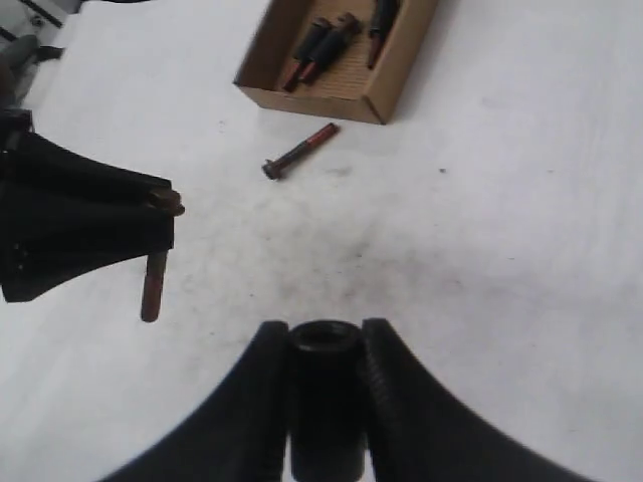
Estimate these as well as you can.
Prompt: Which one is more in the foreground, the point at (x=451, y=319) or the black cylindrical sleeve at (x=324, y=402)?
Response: the black cylindrical sleeve at (x=324, y=402)

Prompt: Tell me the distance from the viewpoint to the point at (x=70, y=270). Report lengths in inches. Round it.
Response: around 8 in

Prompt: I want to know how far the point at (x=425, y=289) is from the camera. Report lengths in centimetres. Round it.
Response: around 32 cm

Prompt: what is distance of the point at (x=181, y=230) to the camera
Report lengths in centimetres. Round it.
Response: around 46 cm

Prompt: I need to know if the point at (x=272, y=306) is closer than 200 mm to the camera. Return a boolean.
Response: false

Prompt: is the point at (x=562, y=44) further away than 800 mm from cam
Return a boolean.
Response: false

